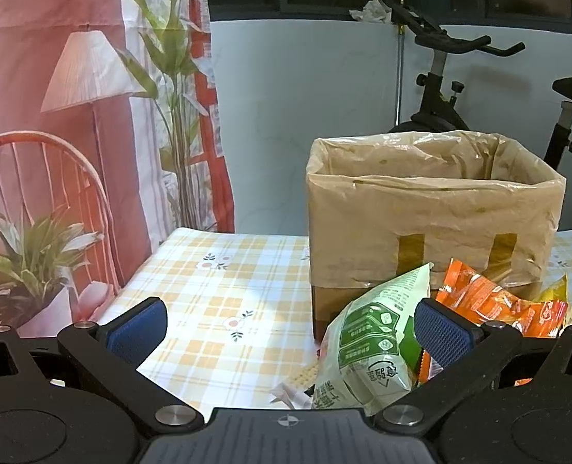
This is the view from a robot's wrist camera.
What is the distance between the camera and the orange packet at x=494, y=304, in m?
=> 0.305 metres.
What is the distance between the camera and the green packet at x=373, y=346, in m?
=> 0.299 metres.
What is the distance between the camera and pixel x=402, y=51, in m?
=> 1.744 metres.
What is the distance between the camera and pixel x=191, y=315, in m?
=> 0.543 metres.
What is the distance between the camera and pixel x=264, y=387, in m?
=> 0.416 metres.
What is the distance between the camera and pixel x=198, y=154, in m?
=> 0.921 metres.
